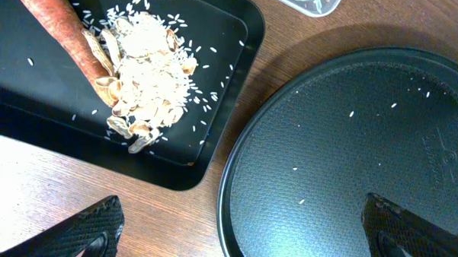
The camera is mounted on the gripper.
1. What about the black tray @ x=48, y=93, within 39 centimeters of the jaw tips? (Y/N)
Y.
